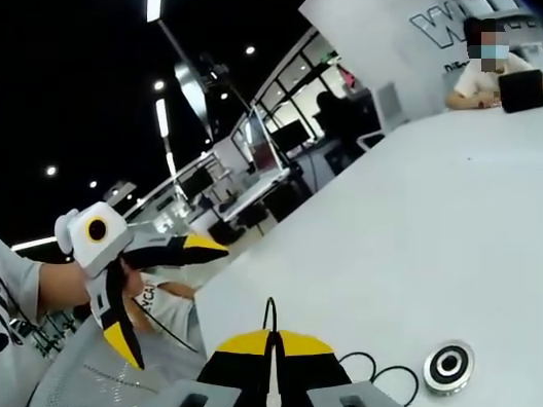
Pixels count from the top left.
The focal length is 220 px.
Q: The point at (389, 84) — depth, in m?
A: 1.425
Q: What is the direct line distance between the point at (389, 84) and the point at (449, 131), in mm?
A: 1269
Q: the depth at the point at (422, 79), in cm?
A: 156.9
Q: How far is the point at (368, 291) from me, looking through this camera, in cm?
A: 22.6
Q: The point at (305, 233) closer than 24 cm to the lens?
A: no
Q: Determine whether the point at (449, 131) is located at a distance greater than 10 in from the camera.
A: yes
